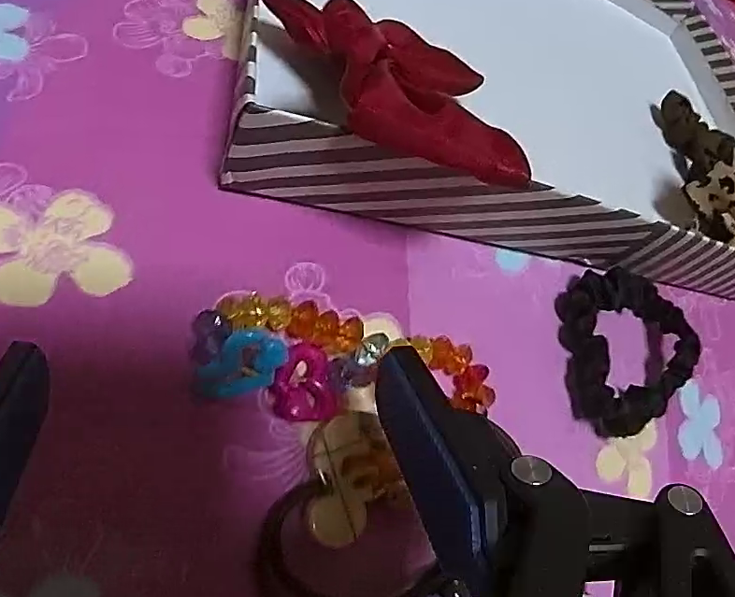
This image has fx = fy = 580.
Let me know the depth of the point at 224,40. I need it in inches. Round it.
approximately 7 inches
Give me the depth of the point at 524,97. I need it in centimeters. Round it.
approximately 24 centimeters
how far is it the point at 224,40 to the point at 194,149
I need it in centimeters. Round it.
approximately 5 centimeters
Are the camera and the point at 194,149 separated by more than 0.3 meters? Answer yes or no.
no
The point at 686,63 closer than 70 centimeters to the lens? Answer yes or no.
yes
